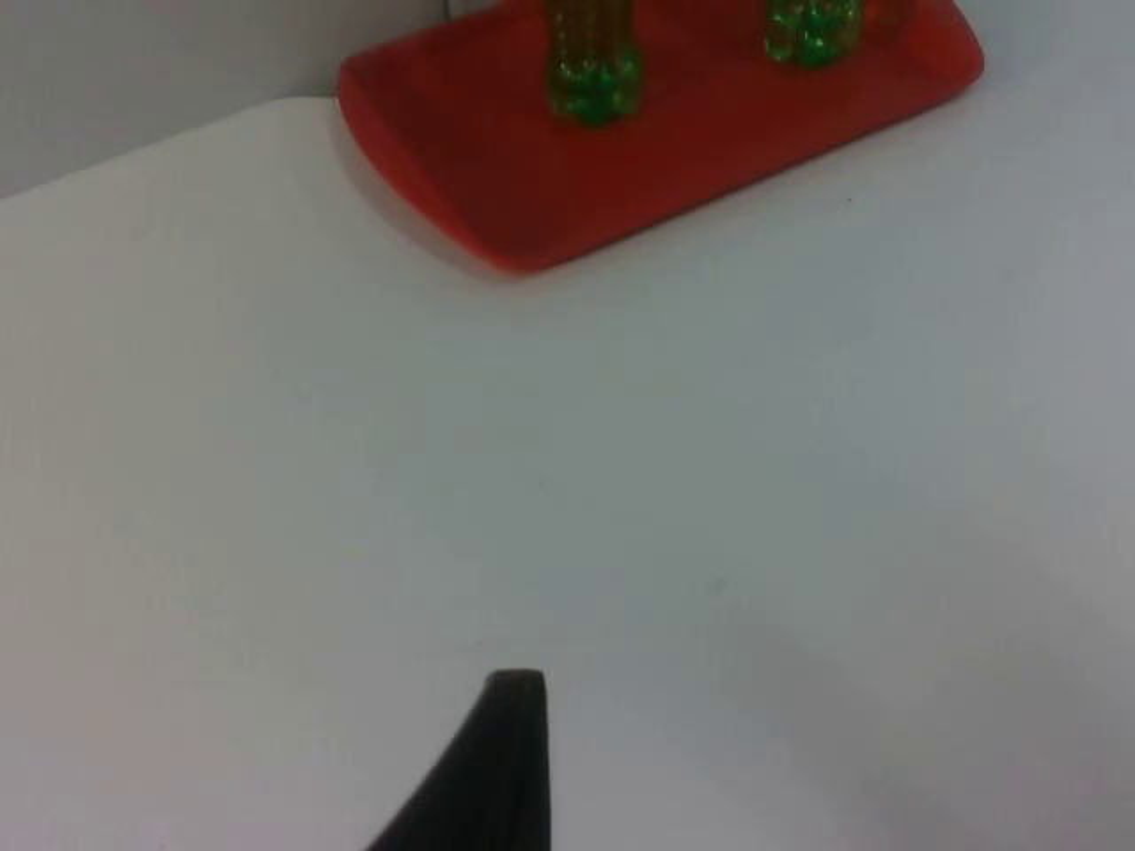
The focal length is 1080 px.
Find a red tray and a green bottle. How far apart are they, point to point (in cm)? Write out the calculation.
Red tray: pixel (444, 105), depth ≈ 71.2 cm
Green bottle: pixel (593, 57), depth ≈ 65.4 cm
Offset across the image ≈ 9.7 cm
Depth offset = 71.2 - 65.4 = 5.8 cm
Distance = √(offset across the image² + depth offset²) = √(9.7² + 5.8²) = 11.3 cm
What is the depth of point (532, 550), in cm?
48.7
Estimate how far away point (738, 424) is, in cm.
52.8
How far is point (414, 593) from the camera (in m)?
0.477
